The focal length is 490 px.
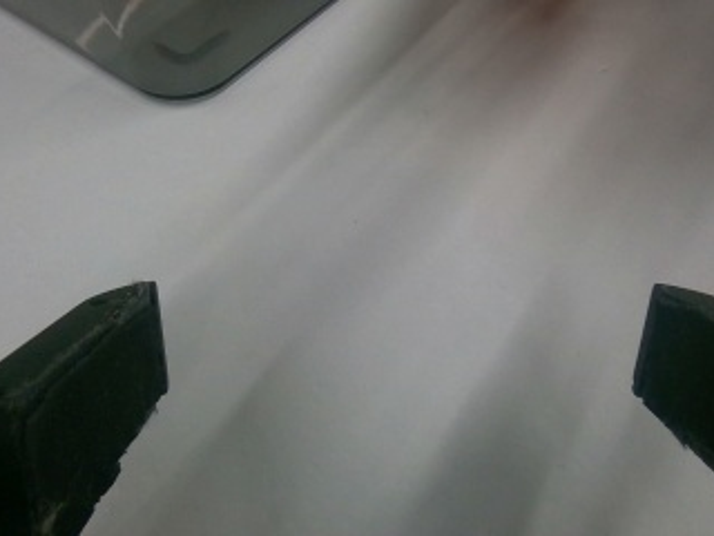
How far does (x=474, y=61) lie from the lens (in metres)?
0.180

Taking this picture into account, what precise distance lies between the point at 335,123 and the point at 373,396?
0.092m

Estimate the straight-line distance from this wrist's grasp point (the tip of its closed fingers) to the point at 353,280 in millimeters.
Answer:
25

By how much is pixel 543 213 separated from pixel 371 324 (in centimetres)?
6.5

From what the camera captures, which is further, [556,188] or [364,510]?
[556,188]

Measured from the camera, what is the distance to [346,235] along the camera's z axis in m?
0.142

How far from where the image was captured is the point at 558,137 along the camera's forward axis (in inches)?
6.42

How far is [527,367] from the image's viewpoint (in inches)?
4.92

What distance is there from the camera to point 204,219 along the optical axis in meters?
0.144

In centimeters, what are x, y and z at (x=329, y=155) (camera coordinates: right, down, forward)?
(-0.9, -3.6, 15.7)

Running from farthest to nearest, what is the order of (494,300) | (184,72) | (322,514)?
(184,72) > (494,300) > (322,514)

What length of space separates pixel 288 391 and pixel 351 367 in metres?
0.017

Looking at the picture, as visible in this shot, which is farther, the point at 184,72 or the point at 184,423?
the point at 184,72

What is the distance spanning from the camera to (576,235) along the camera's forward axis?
0.145m

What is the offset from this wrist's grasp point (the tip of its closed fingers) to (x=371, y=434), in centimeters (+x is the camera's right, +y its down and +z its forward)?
(-0.6, 3.2, 0.3)

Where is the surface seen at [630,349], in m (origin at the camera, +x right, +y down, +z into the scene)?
(0.073, 0.022, 0.128)

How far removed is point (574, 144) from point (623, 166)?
17 millimetres

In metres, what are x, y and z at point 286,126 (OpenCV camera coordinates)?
(-0.024, -0.047, 0.162)

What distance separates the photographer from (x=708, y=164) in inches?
6.26

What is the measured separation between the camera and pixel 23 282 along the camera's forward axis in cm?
13.3

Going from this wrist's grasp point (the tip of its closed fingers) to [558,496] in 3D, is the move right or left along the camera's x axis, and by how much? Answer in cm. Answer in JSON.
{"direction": "right", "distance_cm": 3.7}

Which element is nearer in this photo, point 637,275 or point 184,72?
point 637,275

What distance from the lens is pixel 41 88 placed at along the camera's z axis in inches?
6.62

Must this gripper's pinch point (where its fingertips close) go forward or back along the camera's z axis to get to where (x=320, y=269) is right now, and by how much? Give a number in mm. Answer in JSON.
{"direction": "forward", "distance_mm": 23}

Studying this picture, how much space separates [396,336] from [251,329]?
0.038 meters

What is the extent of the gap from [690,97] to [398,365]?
0.488 feet

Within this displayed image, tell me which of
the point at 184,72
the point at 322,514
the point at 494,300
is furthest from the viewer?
the point at 184,72
